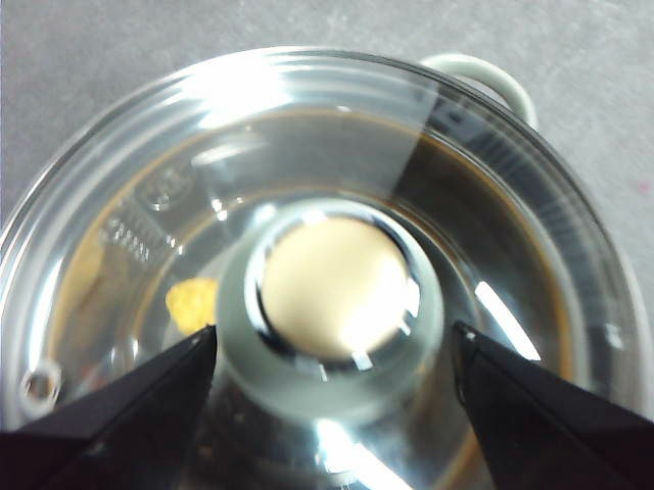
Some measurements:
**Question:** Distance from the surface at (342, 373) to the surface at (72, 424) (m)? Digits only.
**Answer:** 0.065

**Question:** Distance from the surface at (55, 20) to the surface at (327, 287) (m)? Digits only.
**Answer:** 0.382

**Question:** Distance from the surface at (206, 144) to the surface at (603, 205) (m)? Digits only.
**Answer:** 0.296

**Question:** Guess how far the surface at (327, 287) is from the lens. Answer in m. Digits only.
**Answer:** 0.124

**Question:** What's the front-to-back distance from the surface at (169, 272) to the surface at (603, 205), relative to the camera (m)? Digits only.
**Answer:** 0.121

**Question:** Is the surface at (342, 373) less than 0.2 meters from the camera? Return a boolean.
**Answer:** true

